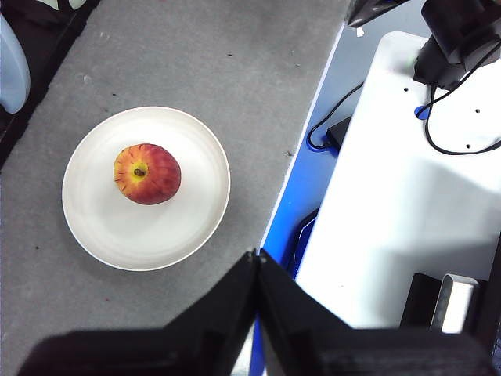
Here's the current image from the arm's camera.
[request] If a slot were just wide enough for the apple to pass through, could the plate @ (x=129, y=235) pass through it too?
[reply] no
[request] Answer false or true: the apple would be the shorter one if set beside the plate @ (x=129, y=235).
[reply] true
[request] A hand reaching in from which edge of the photo is less likely to knock the apple, right or left?
[reply] right
